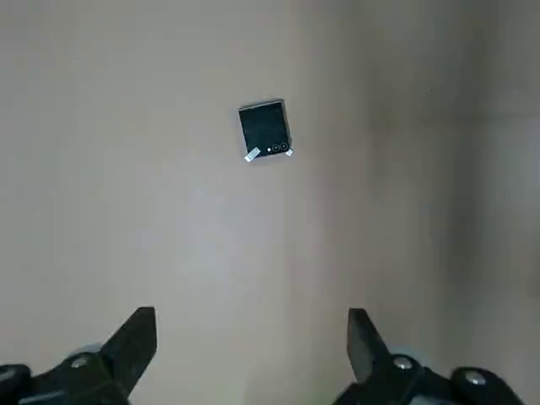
The small dark rectangle lies roughly 16.7 inches from the fingertips.
